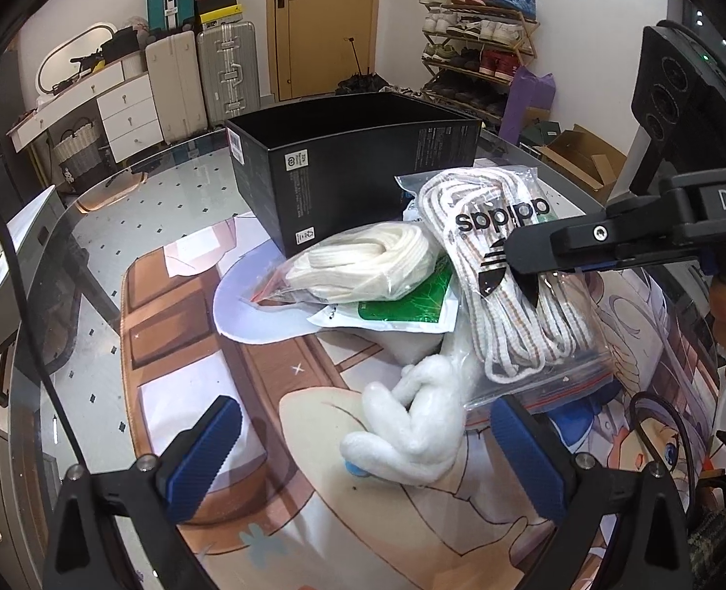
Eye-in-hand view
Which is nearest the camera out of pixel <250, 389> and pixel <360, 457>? pixel <360, 457>
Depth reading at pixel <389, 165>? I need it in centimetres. 18.1 cm
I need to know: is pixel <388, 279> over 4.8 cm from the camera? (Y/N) Y
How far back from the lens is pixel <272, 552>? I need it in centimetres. 8.5 cm
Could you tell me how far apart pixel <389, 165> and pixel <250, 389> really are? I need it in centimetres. 15.6 cm
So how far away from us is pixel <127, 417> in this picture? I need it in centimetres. 11.5 cm
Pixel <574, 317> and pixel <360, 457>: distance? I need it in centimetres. 10.5 cm
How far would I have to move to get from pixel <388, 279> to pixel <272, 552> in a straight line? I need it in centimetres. 12.5 cm
